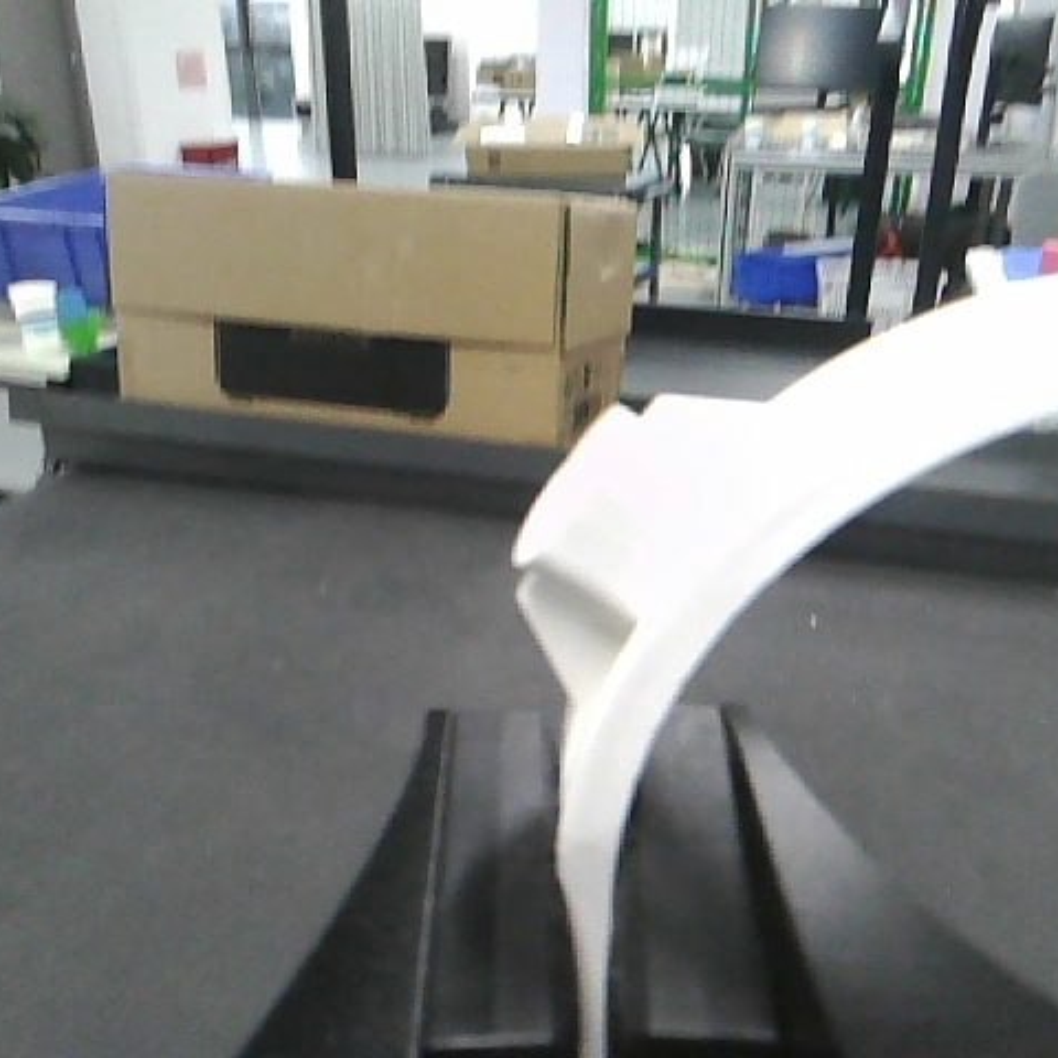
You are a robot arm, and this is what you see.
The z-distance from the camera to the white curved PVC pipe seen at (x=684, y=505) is 91 mm.
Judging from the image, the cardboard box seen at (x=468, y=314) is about 531 mm long.
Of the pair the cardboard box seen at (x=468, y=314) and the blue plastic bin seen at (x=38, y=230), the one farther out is the blue plastic bin.
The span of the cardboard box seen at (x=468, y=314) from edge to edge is 227 mm.
